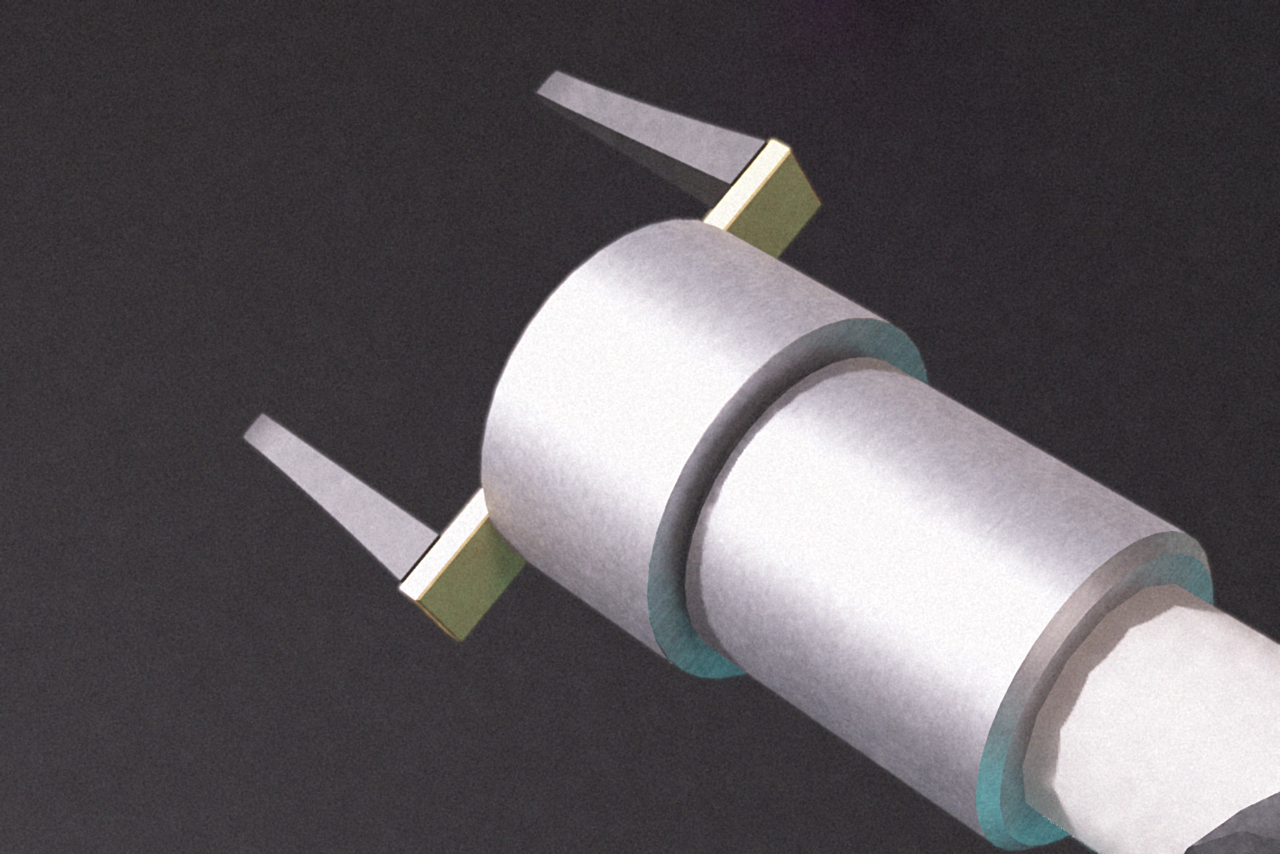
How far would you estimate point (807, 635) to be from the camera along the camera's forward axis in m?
0.480

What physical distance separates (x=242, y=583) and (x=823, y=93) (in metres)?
0.862

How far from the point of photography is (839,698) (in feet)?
1.575

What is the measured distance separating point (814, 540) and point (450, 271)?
1706 millimetres

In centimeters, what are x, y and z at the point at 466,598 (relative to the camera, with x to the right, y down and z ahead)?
(-3.6, 3.6, 54.4)

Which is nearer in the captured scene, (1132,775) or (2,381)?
(1132,775)

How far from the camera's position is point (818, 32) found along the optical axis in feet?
8.308

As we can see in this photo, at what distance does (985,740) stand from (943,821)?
48.49 inches

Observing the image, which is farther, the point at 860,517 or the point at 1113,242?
the point at 1113,242

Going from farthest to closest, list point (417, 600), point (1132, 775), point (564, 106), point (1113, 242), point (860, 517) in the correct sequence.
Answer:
point (1113, 242)
point (564, 106)
point (417, 600)
point (860, 517)
point (1132, 775)

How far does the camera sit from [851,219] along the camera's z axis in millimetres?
2253

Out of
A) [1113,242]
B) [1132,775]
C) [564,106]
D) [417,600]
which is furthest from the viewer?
[1113,242]

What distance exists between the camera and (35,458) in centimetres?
194.3

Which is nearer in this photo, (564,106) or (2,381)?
(564,106)

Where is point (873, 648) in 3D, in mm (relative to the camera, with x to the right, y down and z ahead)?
(42, 40, 469)

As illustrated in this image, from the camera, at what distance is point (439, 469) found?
76.65 inches

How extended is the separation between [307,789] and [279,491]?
1.036 ft

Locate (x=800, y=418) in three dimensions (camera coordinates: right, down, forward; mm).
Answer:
(30, -2, 492)

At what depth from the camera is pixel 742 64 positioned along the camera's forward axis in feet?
8.120

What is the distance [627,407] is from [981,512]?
74 millimetres

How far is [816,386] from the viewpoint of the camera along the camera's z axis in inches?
19.58

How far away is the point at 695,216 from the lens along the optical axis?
7.381ft

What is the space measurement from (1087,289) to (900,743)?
1742mm
